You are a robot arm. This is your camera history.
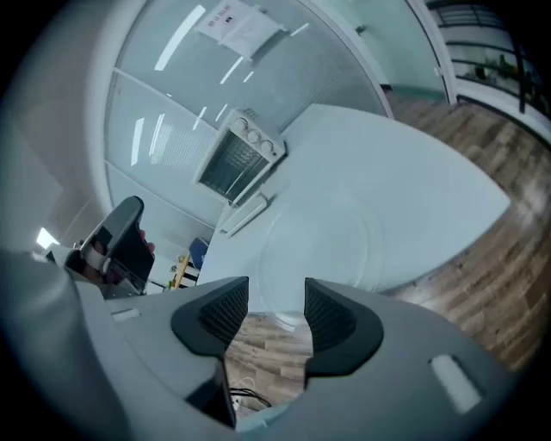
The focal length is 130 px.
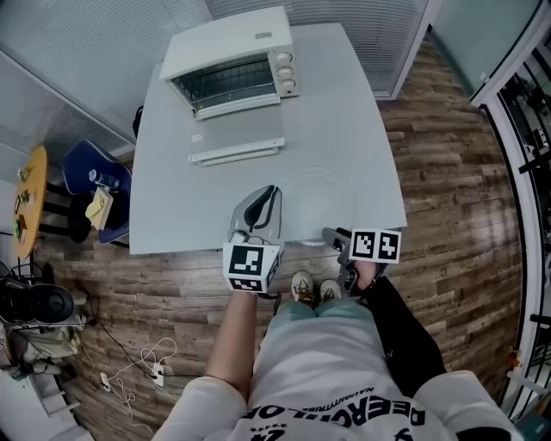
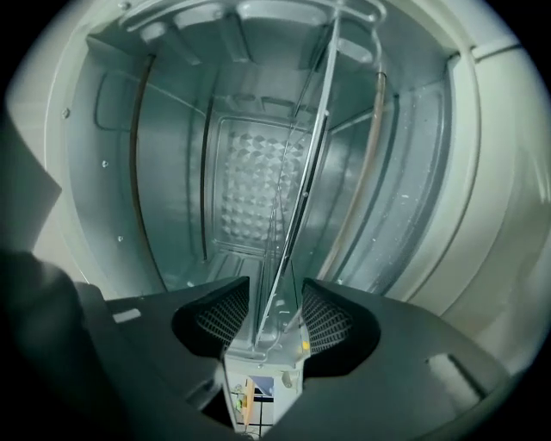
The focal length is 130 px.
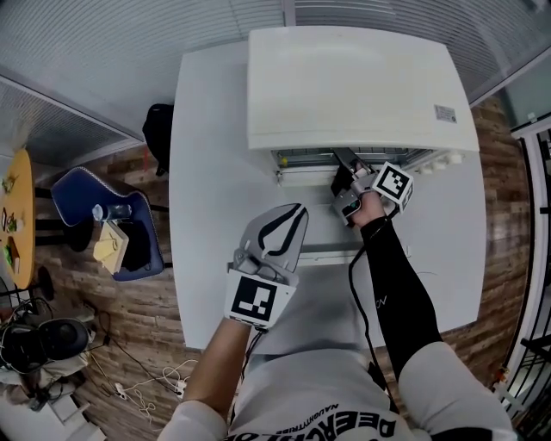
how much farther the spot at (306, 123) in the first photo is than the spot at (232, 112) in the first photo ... 19.7 centimetres
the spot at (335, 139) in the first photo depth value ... 31.0 centimetres
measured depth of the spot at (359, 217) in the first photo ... 17.1 centimetres
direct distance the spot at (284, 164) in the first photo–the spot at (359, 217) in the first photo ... 39.7 centimetres
